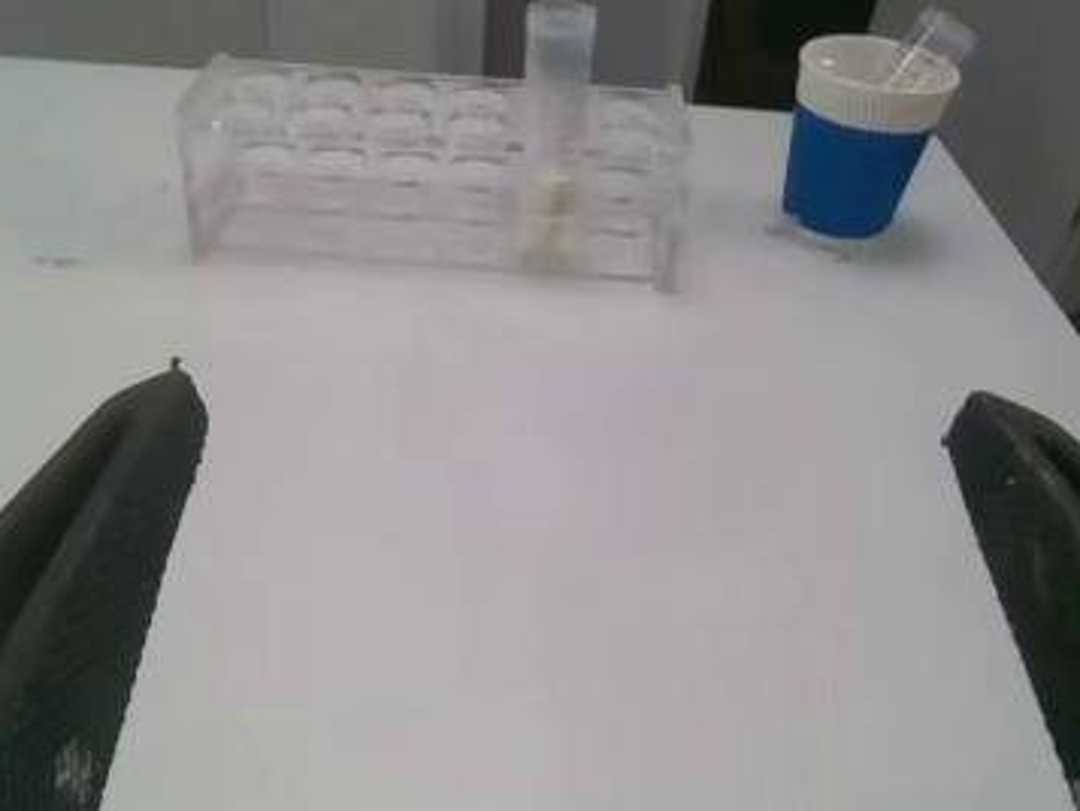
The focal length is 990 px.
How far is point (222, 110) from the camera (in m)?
0.464
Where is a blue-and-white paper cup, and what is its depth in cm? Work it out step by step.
Pixel: (860, 125)
Edge pixels: (812, 231), (891, 41)
Size in pixels = sqrt((891 - 812)^2 + (231 - 41)^2) = 206 px
Actual size: about 10.5 cm
Depth = focal length * actual size / size in pixels = 990 * 10.5 / 206 = 50.5 cm
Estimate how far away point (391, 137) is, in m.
0.466
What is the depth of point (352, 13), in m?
1.197
